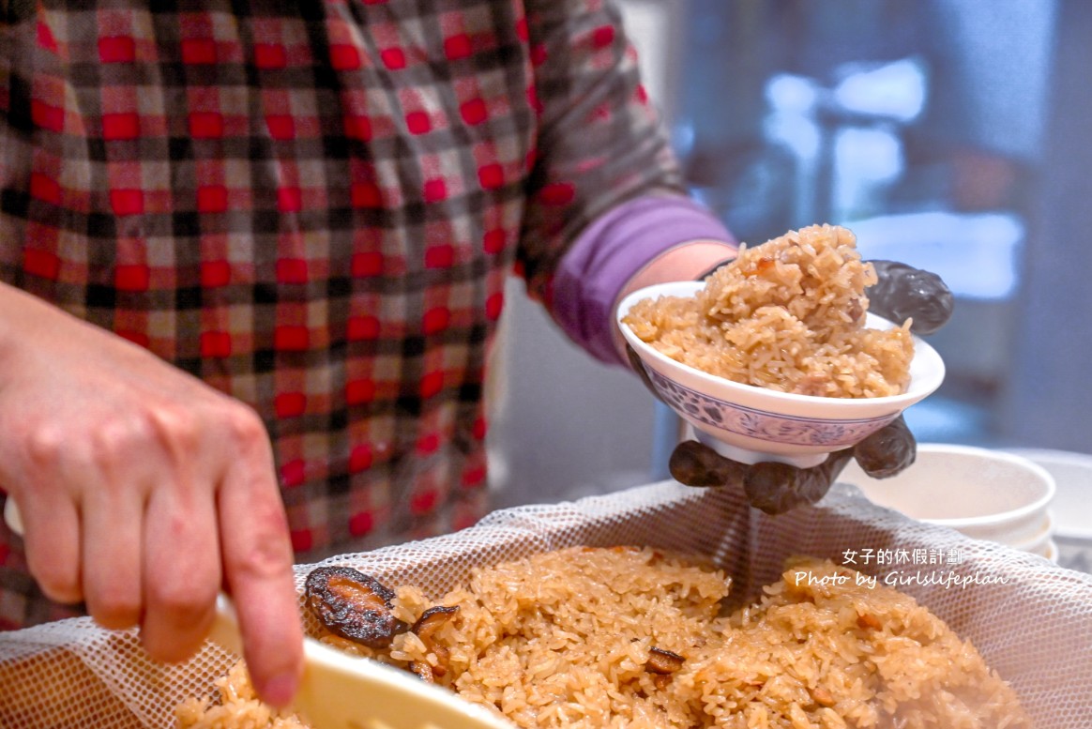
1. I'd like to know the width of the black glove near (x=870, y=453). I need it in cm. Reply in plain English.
The true width of the black glove near (x=870, y=453) is 10.4 centimeters.
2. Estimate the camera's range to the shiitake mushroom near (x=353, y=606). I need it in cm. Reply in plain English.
The distance between the camera and the shiitake mushroom near (x=353, y=606) comes out to 47.2 centimeters.
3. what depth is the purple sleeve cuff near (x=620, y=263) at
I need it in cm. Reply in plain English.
From the viewpoint of this photo, the purple sleeve cuff near (x=620, y=263) is 63.5 centimeters away.
